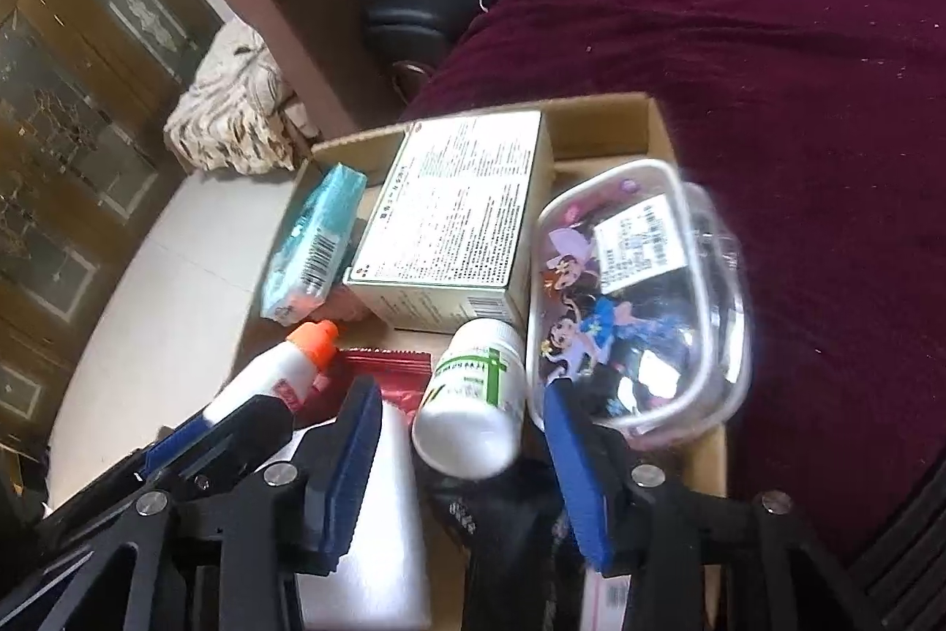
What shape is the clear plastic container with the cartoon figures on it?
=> It is a rectangle with rounded corners.
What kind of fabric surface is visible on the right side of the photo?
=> A dark maroon cloth
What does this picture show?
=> A black gripper with blue pads is held over an open cardboard box of assorted items, including bottles, a printed carton and a clear plastic container.
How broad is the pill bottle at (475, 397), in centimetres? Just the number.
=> 3.3
